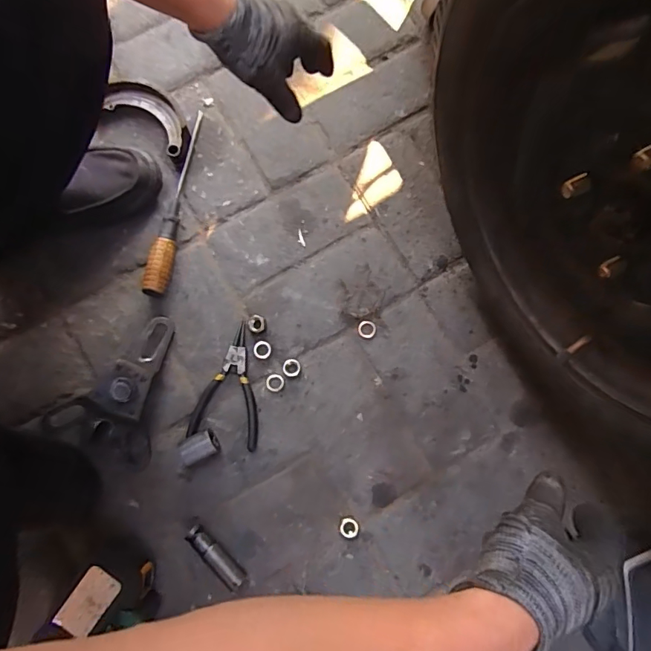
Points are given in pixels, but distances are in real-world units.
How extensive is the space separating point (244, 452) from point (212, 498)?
6.2 centimetres

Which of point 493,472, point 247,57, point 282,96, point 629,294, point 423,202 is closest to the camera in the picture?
point 629,294

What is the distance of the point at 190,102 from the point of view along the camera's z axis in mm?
632

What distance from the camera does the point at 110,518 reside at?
0.536 meters

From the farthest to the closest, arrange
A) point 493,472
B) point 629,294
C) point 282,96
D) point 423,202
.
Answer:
point 423,202, point 493,472, point 282,96, point 629,294

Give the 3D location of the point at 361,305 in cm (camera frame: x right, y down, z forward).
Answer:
(4.4, -2.4, 58.6)

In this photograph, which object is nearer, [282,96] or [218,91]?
[282,96]

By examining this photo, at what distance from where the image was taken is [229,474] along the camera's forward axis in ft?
1.807

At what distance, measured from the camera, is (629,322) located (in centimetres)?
39.8

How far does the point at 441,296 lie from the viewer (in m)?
0.595

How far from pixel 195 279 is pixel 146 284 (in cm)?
5.7

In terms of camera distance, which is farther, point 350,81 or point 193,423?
point 350,81

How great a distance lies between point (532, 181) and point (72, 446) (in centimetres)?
54.6

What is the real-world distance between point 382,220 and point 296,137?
0.160m

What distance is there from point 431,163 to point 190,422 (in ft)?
1.465

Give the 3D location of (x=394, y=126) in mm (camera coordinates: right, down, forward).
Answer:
(92, -263, 636)

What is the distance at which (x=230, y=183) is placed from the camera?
2.030 feet

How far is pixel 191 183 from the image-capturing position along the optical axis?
615 millimetres

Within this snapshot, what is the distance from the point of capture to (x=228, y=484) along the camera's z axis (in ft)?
1.804

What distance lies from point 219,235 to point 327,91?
0.820ft

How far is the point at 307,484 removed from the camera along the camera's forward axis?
1.817 ft

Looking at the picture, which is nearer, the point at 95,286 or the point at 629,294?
the point at 629,294

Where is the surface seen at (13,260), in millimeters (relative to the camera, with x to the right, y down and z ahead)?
(-381, -79, 586)
